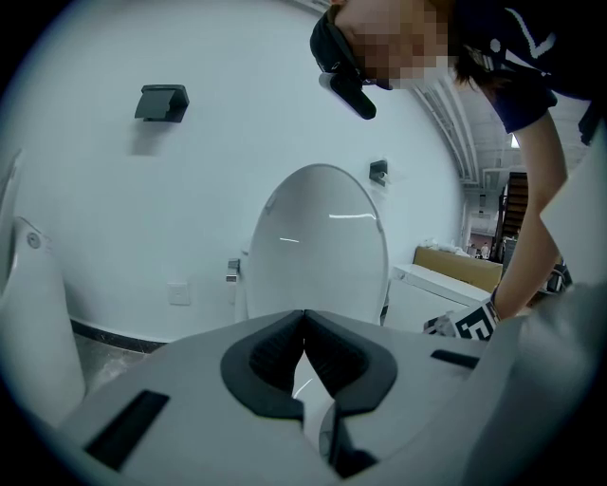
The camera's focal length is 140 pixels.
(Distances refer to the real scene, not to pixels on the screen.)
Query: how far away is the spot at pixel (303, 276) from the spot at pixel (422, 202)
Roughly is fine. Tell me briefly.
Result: 143 centimetres
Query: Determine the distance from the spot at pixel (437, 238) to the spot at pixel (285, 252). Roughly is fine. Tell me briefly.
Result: Just about 196 centimetres.
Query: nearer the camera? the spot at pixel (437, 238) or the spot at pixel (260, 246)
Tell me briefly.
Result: Going with the spot at pixel (260, 246).
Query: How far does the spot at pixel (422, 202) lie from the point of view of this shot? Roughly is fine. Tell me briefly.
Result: It's 109 centimetres away.
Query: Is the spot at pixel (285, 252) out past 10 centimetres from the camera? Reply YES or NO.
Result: YES.
